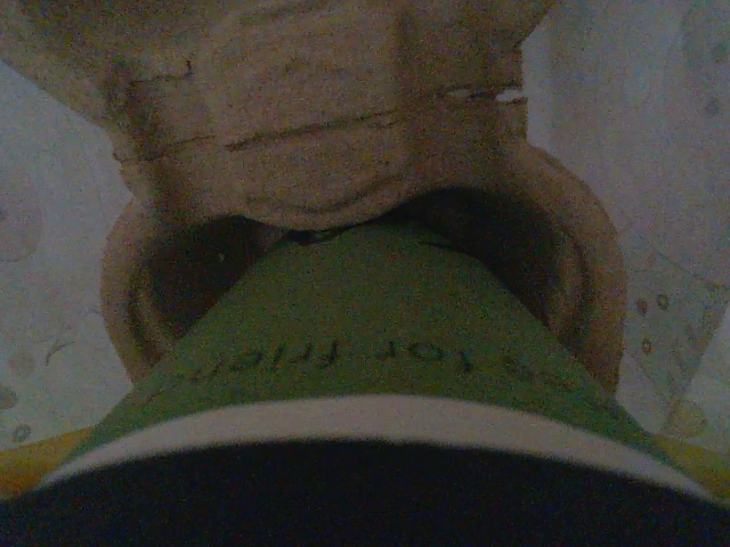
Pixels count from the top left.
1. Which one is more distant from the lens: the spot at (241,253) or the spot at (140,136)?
The spot at (241,253).
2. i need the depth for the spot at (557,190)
81 millimetres.
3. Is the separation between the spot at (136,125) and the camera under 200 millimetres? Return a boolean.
True
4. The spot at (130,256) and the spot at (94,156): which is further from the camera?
The spot at (94,156).
